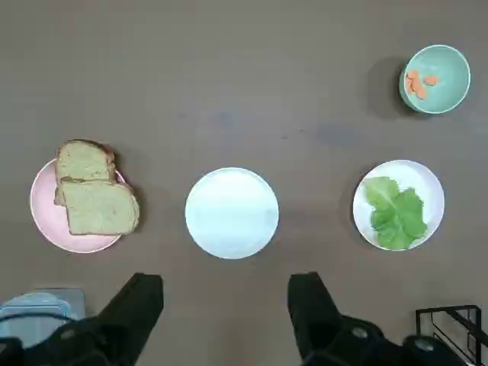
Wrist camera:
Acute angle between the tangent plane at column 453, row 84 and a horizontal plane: 52 degrees
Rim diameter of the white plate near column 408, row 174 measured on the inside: 6.7 in
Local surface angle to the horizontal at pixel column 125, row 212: 5 degrees
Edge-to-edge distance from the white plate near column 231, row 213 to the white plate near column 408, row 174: 5.9 in
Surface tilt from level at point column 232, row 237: 1 degree
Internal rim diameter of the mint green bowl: 4.4 in
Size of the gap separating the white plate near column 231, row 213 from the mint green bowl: 11.6 in
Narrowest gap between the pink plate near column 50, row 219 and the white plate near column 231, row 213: 5.3 in
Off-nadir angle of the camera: 6 degrees
